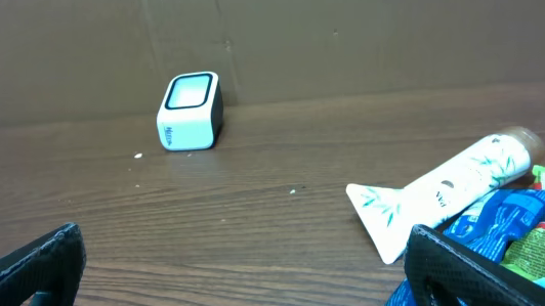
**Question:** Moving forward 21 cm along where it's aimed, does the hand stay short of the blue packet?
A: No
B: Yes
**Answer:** A

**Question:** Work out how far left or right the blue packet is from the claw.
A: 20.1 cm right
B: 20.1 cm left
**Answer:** A

